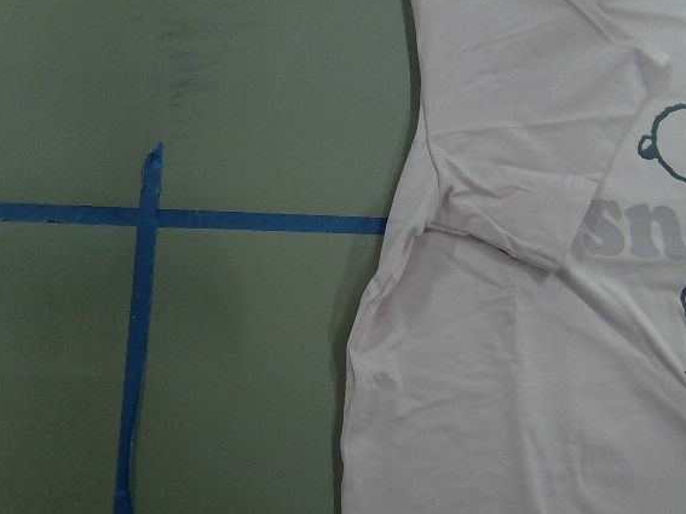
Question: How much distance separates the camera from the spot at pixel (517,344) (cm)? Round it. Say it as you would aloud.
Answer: Thirty-one centimetres

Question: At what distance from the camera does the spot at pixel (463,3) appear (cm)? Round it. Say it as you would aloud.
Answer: Thirty-five centimetres

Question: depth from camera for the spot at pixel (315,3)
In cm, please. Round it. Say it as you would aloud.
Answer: Thirty-four centimetres

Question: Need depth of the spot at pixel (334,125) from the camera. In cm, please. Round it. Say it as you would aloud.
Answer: Thirty-two centimetres

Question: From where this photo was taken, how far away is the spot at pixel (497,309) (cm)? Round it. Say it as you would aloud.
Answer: Thirty-one centimetres

